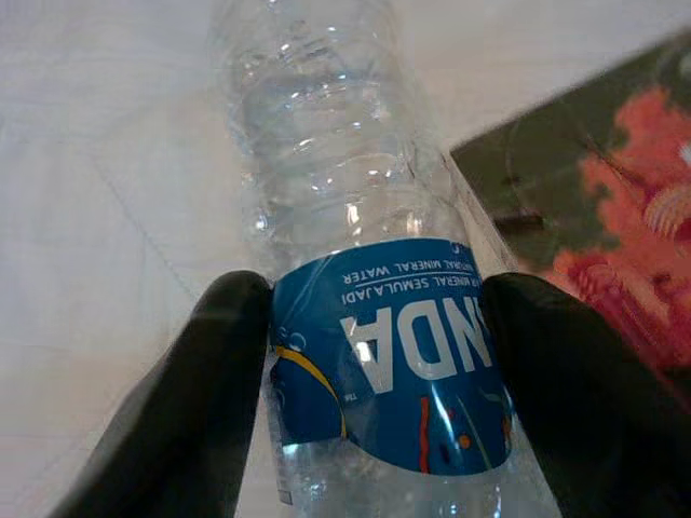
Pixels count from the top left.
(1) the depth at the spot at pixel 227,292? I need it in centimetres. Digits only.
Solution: 8.4
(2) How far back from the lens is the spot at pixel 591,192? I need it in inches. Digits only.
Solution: 4.3
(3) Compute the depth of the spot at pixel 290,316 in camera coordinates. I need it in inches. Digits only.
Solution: 3.4
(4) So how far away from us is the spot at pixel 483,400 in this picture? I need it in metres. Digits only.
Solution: 0.080
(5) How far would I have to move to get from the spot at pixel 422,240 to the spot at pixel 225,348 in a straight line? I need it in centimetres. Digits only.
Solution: 4.5
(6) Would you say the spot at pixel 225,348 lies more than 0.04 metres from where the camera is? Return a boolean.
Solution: true
